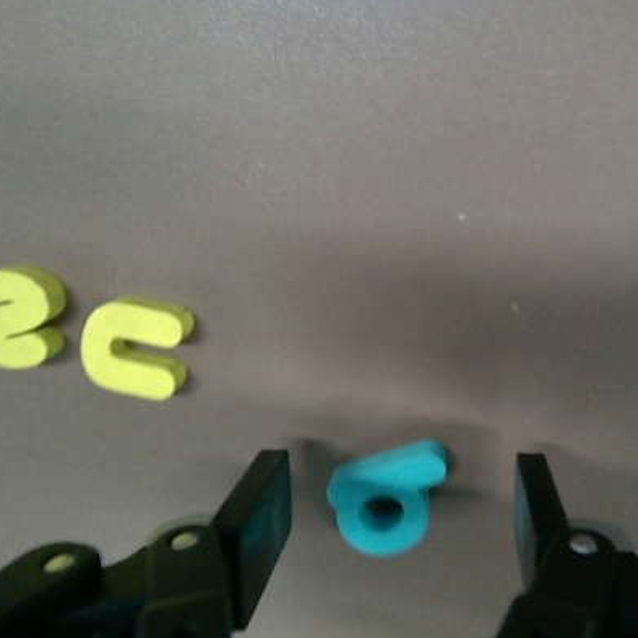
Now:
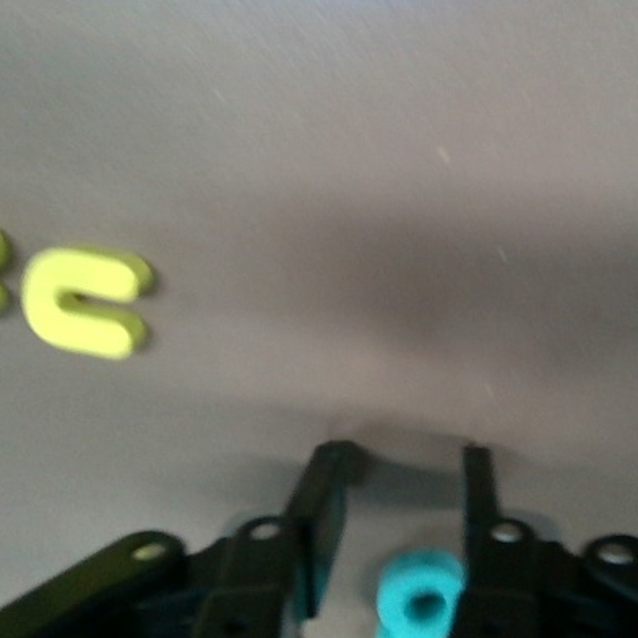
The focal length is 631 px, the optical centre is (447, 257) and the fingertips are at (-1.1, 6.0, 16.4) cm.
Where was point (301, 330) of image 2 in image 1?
[329, 374]
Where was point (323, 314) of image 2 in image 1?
[350, 359]
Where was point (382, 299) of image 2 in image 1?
[404, 346]
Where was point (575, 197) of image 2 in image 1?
[583, 255]
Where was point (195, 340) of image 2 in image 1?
[233, 381]
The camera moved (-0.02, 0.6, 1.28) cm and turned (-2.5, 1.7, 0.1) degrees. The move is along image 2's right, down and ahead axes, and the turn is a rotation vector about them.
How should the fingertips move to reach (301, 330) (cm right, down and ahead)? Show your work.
In image 1: (329, 374)
Lens distortion: small
With the camera's turn undone = (329, 374) rotated by (2.5, -1.7, -0.1) degrees = (311, 347)
Shift in y = 347 - 330 = 17 px
Pixels from centre = 347 - 257 = 90 px
Depth = (focal length * move down - pixels from centre * move ahead) / shift = (631 * 0.6 - 90 * 1.28) / 17 = (378.6 - 115.2) / 17 = 263.4 / 17 = 15.5 cm
Right of the camera = (x - centre x) * depth / focal length = (301 - 447) * 15.5 / 631 = -3.6 cm
Down from the camera = (y - centre y) * depth / focal length = (330 - 257) * 15.5 / 631 = 1.8 cm
From the fingertips = (right, down, depth) - fingertips = (-3.6, 1.8, 15.5) - (-1.1, 6.0, 16.4) = (-2.5, -4.2, -0.9) cm
Between the fingers? no
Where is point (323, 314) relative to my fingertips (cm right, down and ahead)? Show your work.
In image 1: (350, 359)
Lens distortion: small
With the camera's turn undone = (350, 359) rotated by (2.5, -1.7, -0.1) degrees = (332, 332)
Shift in y = 332 - 314 = 18 px
Pixels from centre = 332 - 257 = 75 px
Depth = (focal length * move down - pixels from centre * move ahead) / shift = (631 * 0.6 - 75 * 1.28) / 18 = (378.6 - 96) / 18 = 282.6 / 18 = 15.7 cm
Right of the camera = (x - centre x) * depth / focal length = (323 - 447) * 15.7 / 631 = -3.1 cm
Down from the camera = (y - centre y) * depth / focal length = (314 - 257) * 15.7 / 631 = 1.4 cm
From the fingertips = (right, down, depth) - fingertips = (-3.1, 1.4, 15.7) - (-1.1, 6.0, 16.4) = (-2.0, -4.6, -0.7) cm
Between the fingers? no
